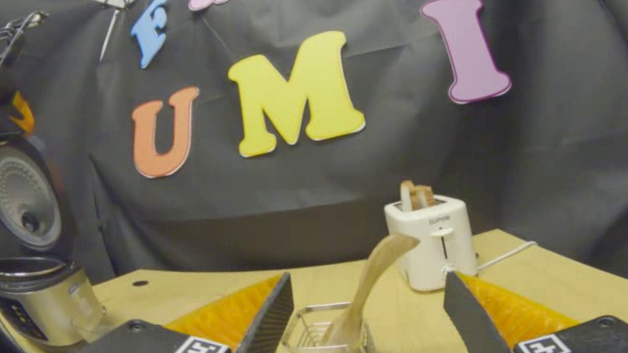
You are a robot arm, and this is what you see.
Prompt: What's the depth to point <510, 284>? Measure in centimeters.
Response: 40.0 centimeters.

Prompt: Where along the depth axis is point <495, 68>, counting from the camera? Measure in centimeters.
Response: 60.1 centimeters.

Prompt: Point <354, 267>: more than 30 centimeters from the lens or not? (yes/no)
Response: Yes.

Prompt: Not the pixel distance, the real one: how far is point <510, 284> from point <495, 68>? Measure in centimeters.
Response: 55.2 centimeters.

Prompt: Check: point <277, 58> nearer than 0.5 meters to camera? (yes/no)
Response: No.

